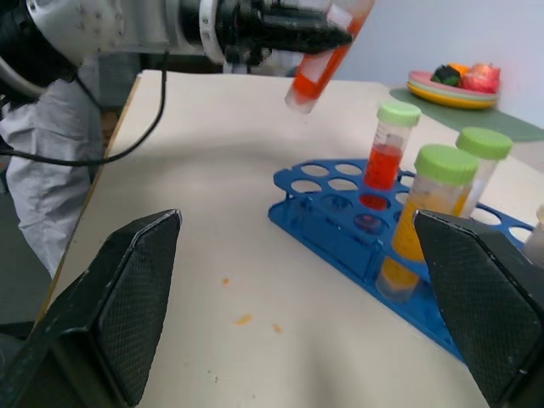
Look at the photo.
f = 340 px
Would the spot at <366, 393> be farther from the viewpoint than the spot at <40, 203>? Answer: no
Which one's further back, the spot at <318, 340> or the spot at <367, 198>? Tell me briefly. Answer: The spot at <367, 198> is further away.
which one closer to camera, the spot at <473, 240> or the spot at <65, 46>? Tell me briefly. Answer: the spot at <473, 240>
Please report the distance between the lens and the spot at <323, 73>. I need it in mm. Tell me briefly. Answer: The depth is 292 millimetres.
Next, the distance between the spot at <366, 393> and the spot at <323, 73>. I need it in mm. Tell me briefly. Answer: Around 244 millimetres, point to point.
Could you tell me how far apart the spot at <367, 198> and the spot at <40, 203> really are, in mm? Tell me briefly. Answer: I get 848 millimetres.
